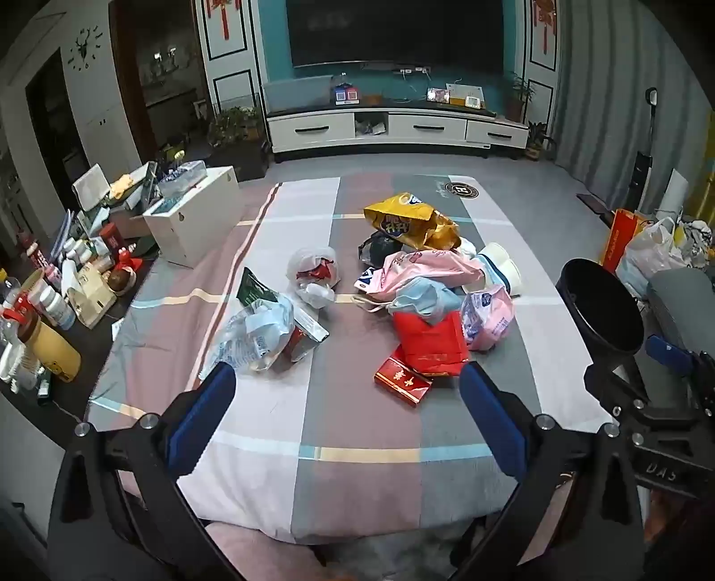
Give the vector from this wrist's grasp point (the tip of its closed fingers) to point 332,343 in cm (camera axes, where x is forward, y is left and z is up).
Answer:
(20.6, 1.7, -3.4)

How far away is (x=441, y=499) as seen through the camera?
0.651ft

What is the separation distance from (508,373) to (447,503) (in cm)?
17.2

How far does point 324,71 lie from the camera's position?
159.5cm

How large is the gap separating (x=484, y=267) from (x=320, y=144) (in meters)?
1.781

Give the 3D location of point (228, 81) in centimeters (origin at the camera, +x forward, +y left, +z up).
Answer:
(156.3, 93.1, 162.7)

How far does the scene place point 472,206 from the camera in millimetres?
538

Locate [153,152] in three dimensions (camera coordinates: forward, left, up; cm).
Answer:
(210.7, 204.5, 142.4)

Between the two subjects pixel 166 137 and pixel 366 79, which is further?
pixel 166 137

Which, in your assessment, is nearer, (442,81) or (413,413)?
(413,413)

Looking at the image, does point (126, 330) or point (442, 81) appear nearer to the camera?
point (126, 330)

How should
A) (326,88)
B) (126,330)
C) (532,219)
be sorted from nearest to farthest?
(126,330)
(532,219)
(326,88)

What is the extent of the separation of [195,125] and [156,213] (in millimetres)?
3724

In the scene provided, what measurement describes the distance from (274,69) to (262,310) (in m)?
2.150

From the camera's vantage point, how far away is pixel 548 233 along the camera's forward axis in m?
1.156

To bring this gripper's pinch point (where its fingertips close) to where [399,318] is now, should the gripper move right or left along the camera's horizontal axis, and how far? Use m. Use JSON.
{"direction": "right", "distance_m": 0.057}

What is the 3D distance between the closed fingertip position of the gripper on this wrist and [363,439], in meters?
0.174

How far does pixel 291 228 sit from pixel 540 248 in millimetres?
1189

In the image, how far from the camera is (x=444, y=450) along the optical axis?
0.235 m

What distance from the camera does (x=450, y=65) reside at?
150.8 centimetres

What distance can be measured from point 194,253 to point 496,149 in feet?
7.807

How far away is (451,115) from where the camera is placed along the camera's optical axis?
5.306ft

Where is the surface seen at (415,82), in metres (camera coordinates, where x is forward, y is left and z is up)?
(1.655, -0.538, 1.591)

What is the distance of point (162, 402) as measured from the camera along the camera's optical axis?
277 mm

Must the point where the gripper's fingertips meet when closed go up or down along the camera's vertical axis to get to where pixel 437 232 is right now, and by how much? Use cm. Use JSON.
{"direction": "up", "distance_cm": 10.5}

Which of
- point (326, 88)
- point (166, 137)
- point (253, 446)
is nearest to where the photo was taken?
point (253, 446)

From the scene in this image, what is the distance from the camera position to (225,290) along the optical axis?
0.407 metres
